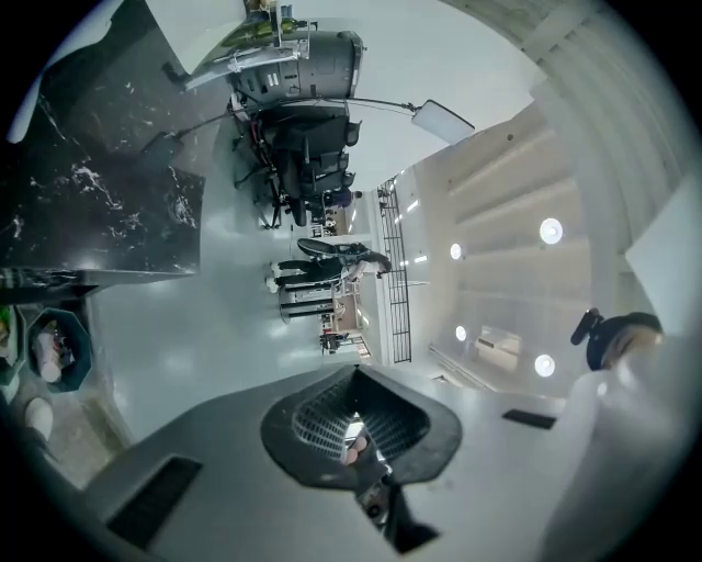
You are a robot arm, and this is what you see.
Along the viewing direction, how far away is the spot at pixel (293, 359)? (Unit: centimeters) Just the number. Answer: 248.3
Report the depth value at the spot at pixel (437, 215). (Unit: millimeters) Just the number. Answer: 6576
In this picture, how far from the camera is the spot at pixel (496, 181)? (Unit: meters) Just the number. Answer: 4.112
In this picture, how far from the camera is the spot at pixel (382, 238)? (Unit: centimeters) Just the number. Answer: 663.4
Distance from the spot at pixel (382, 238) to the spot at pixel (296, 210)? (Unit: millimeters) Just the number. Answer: 5244
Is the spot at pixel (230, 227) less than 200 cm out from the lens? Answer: yes
